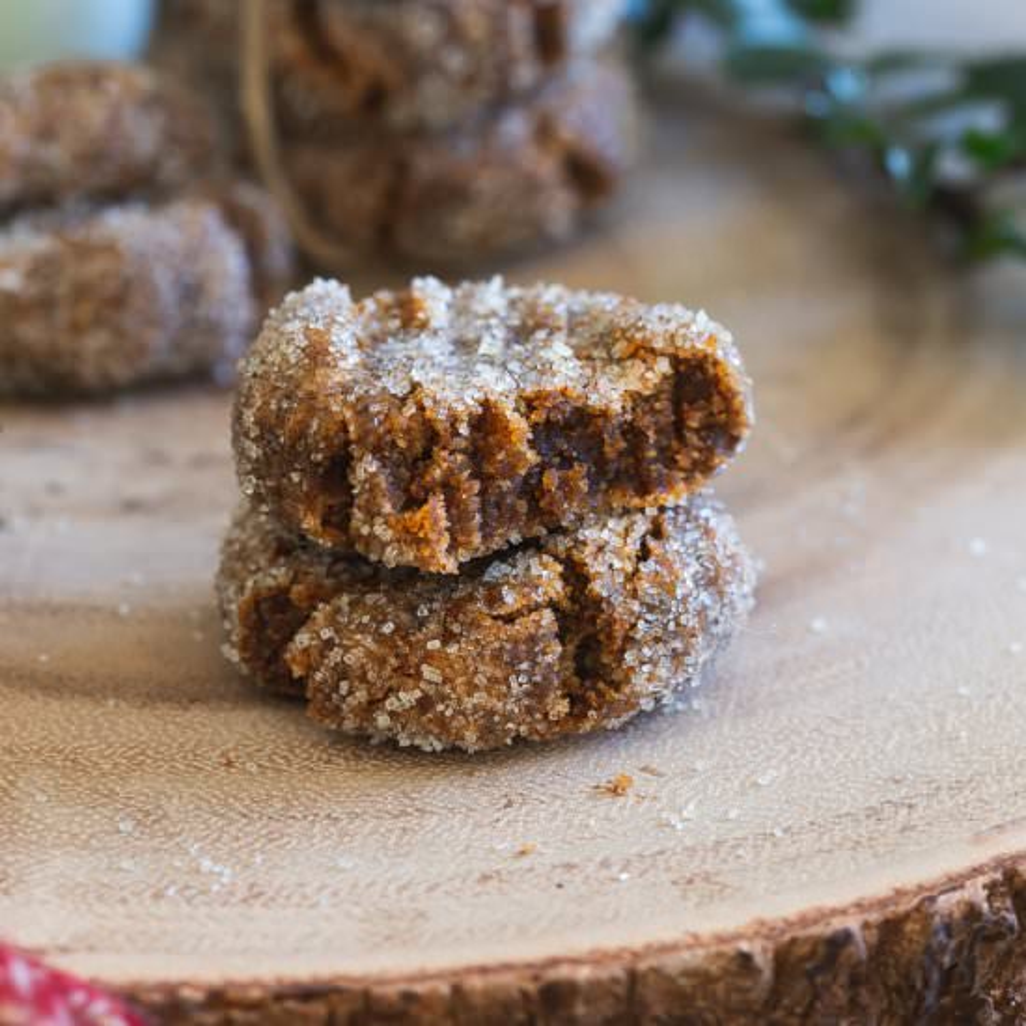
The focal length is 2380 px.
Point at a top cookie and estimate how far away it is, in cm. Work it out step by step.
Pixel: (480, 413)
Endpoints: (234, 428), (748, 398)
Size in the image = √((748 − 234)² + (428 − 398)²) = 515 px
True size ≈ 5.0 cm
Distance = focal length × true size / size in the image = 2380 × 5.0 / 515 = 23.1 cm
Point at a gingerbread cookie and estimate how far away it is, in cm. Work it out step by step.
Pixel: (491, 627)
Endpoints: (230, 642), (745, 612)
Size in the image = √((745 − 230)² + (642 − 612)²) = 516 px
True size ≈ 5.0 cm
Distance = focal length × true size / size in the image = 2380 × 5.0 / 516 = 23.1 cm
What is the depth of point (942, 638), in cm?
25.4
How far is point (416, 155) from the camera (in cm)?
34.1
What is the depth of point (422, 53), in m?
0.331
